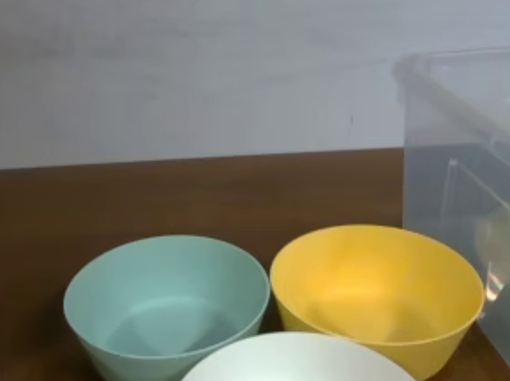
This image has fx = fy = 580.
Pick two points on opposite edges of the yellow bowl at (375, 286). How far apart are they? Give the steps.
Physical size ≈ 11.7 cm
Opposite edges: (279, 252), (468, 326)
Size in pixels = √((468 - 279)² + (326 - 252)²) = 203 px
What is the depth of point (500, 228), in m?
0.313
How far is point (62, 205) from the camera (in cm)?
54.5
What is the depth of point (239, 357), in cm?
28.4
